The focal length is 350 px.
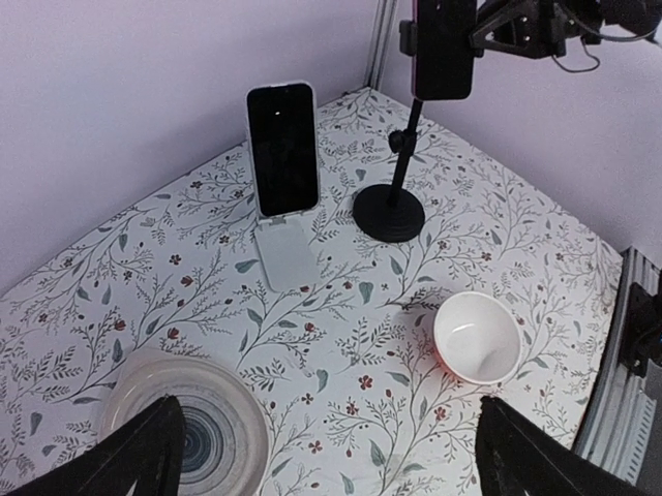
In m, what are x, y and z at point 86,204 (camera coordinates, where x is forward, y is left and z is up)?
(0.436, 0.356, 0.058)

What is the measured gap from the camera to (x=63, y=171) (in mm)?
377

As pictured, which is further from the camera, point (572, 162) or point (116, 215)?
point (572, 162)

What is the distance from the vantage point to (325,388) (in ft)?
1.210

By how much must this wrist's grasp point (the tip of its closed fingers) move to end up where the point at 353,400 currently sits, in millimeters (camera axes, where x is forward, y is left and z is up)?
(269, -28, -122)

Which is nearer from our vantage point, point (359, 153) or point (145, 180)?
point (145, 180)

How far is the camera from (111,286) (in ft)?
1.340

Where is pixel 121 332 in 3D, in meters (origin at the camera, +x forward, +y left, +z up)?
(0.374, 0.254, -0.109)

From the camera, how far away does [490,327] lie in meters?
0.400

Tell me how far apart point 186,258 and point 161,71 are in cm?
26.5

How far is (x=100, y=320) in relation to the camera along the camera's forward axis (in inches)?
14.87

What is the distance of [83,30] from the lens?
289 mm

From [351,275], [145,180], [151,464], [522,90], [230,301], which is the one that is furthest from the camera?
[522,90]

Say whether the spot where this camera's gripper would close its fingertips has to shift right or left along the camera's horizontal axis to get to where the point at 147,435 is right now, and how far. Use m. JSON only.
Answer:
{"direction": "left", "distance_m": 0.046}

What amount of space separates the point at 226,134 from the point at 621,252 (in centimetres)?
85.9

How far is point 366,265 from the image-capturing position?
18.79 inches

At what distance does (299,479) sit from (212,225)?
35.3 centimetres

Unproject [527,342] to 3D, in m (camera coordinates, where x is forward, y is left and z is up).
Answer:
(0.424, -0.277, -0.138)

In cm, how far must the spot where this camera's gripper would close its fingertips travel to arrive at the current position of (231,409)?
28.7

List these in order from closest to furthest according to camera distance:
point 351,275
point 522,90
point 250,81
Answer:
point 351,275 < point 250,81 < point 522,90

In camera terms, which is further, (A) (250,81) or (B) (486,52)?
(B) (486,52)

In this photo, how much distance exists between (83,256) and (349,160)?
1.520 ft

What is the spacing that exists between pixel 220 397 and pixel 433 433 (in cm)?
23.8

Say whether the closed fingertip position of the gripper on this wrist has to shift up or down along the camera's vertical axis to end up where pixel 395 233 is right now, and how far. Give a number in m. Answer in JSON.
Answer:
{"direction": "up", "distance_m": 0.067}

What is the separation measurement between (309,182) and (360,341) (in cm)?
19.5

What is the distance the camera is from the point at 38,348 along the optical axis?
0.337m

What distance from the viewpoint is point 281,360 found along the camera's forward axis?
38.4 cm
